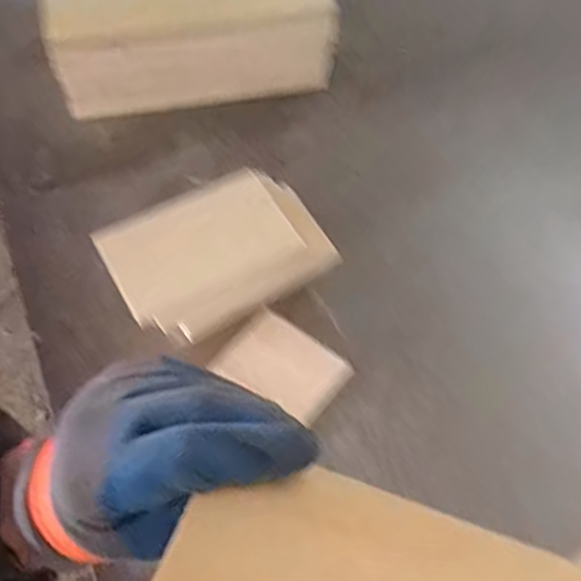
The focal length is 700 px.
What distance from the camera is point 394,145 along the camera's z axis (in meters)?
0.93

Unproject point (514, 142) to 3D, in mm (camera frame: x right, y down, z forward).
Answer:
(314, -206, 998)

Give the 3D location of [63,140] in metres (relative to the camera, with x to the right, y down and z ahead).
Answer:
(-0.304, -0.200, 0.942)

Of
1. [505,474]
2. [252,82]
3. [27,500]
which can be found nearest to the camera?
[27,500]

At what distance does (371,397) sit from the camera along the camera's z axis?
2.416ft

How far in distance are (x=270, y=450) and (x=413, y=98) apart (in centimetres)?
75.4

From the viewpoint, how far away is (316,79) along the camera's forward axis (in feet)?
3.26

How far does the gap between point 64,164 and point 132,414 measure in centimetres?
73.4

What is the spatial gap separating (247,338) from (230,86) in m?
0.41

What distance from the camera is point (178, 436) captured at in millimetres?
283

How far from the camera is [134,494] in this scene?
0.29 metres

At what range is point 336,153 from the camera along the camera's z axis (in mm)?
966

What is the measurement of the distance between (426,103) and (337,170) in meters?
0.14

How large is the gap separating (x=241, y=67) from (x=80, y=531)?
0.78m

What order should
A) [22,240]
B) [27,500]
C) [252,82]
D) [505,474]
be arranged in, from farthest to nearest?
1. [252,82]
2. [22,240]
3. [505,474]
4. [27,500]

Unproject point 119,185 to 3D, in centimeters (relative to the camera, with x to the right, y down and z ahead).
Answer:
(-22.1, -13.5, 90.8)

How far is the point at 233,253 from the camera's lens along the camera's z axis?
701 millimetres

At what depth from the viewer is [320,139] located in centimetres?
100.5

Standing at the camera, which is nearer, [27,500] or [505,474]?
[27,500]

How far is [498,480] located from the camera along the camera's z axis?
0.69 meters

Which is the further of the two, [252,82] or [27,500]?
[252,82]

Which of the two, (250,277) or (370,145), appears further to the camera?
(370,145)

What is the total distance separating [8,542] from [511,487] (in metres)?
0.51
